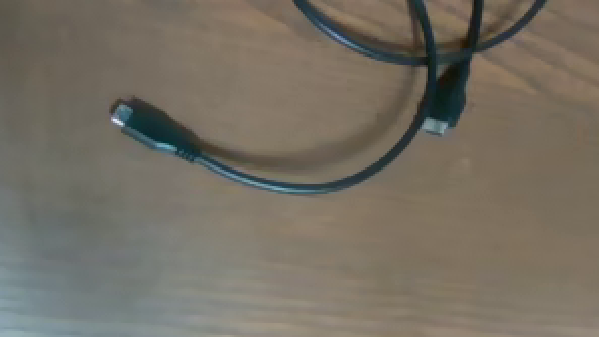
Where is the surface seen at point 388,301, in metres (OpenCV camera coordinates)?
(0.056, 0.084, 0.404)

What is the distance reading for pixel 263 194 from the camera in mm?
367

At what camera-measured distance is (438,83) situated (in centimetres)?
41.4

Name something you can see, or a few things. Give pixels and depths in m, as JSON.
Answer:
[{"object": "free plug", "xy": [130, 116], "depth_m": 0.330}]

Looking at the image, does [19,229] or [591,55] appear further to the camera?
[591,55]

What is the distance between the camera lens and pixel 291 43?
37.3 centimetres

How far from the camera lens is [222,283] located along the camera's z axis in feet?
1.174

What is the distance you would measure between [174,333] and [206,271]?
0.038 metres

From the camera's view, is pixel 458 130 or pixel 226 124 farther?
pixel 458 130

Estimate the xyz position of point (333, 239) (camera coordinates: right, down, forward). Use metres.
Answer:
(0.020, 0.042, 0.387)

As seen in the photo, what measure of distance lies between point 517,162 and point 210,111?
21.7cm

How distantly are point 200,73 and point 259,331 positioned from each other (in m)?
0.146

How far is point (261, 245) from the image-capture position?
36.7 cm

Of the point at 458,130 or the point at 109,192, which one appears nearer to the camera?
the point at 109,192

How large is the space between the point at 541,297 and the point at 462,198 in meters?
0.105

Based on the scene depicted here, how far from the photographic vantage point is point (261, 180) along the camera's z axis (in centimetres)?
36.3

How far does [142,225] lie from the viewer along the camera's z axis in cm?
33.9

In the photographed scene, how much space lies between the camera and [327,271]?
38.5 cm
